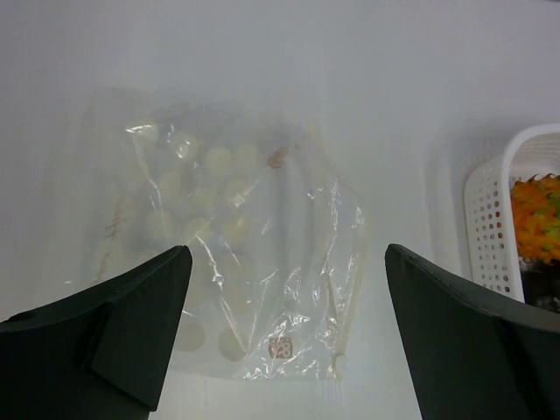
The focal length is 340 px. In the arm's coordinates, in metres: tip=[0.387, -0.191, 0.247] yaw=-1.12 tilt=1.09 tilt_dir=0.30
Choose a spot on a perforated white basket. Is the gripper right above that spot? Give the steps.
Perforated white basket: pixel (531, 155)
Spot straight below the gripper: (229, 269)
Offset right in the picture ≈ 0.383 m
Offset up in the picture ≈ 0.149 m
Picture right, in the arm's axes = (cos(yaw), sin(yaw)) = (cos(-1.12), sin(-1.12)) = (0.436, -0.900)
Picture up, in the arm's axes = (-sin(yaw), cos(yaw)) = (0.900, 0.436)
Move = offset right × picture right + offset up × picture up = 0.383 × (0.436, -0.900) + 0.149 × (0.900, 0.436) = (0.301, -0.280) m
Target = tip + move = (0.387, -0.191) + (0.301, -0.280) = (0.688, -0.471) m
Distance to move = √(0.301² + (-0.280)²) = 0.411 m
Lined up (within 0.02 m)? 0.411 ≥ 0.02, so no
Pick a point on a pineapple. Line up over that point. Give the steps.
Pineapple: pixel (535, 199)
Spot straight below the gripper: (229, 269)
Offset right in the picture ≈ 0.327 m
Offset up in the picture ≈ 0.077 m
Picture right, in the arm's axes = (cos(yaw), sin(yaw)) = (cos(-1.12), sin(-1.12)) = (0.436, -0.900)
Picture up, in the arm's axes = (-sin(yaw), cos(yaw)) = (0.900, 0.436)
Move = offset right × picture right + offset up × picture up = 0.327 × (0.436, -0.900) + 0.077 × (0.900, 0.436) = (0.212, -0.261) m
Target = tip + move = (0.387, -0.191) + (0.212, -0.261) = (0.599, -0.452) m
Distance to move = √(0.212² + (-0.261)²) = 0.336 m
Lined up before moving (within 0.02 m)? 0.336 ≥ 0.02, so no
